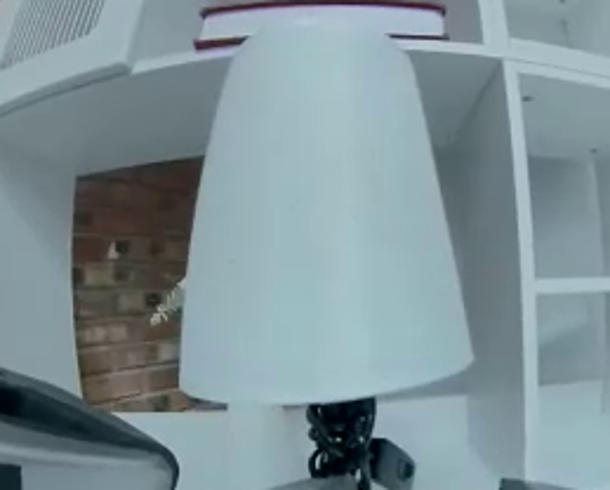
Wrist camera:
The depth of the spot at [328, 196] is 0.143 m.
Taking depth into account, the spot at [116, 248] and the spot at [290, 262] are 0.796 m apart.
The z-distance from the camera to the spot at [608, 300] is 0.445 m.
